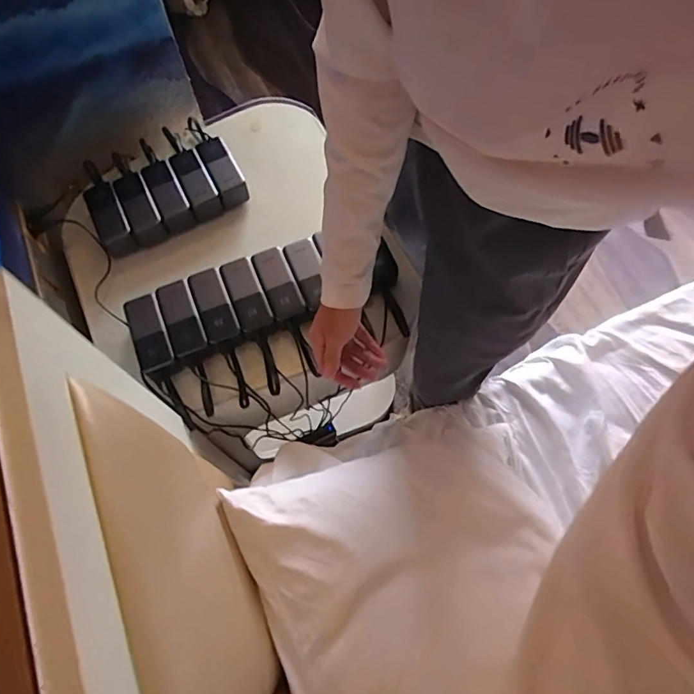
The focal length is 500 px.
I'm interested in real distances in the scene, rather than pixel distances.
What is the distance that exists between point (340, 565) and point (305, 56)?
1.629m

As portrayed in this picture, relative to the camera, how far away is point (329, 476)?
718mm

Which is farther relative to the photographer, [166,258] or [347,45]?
[166,258]

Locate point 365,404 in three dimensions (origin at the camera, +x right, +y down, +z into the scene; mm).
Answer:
(42, 133, 1189)

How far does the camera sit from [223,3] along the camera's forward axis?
5.500 ft

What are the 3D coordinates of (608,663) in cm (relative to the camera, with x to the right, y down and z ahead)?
(12.8, 15.5, 25.7)

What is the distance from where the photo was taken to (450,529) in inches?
26.24

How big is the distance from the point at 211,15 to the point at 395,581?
6.047 ft

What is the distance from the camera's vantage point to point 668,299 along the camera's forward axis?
0.892m

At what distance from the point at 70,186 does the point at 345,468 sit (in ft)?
2.257

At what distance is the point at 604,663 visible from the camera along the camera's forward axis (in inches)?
10.16

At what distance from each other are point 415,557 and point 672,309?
0.617 meters

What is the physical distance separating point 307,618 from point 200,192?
0.664 metres

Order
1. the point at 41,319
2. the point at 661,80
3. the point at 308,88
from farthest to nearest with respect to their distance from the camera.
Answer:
the point at 308,88 > the point at 41,319 > the point at 661,80

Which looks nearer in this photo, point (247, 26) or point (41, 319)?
point (41, 319)

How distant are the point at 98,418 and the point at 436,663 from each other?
43.3cm

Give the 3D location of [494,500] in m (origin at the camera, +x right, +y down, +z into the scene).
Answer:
(0.200, 0.208, 0.702)

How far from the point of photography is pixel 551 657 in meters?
0.276

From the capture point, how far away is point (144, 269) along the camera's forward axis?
2.869ft

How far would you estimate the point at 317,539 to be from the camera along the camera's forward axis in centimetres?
62.5

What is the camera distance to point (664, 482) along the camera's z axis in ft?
0.810

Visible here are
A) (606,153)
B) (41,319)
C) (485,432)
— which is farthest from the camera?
(485,432)

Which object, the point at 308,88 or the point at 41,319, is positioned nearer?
the point at 41,319
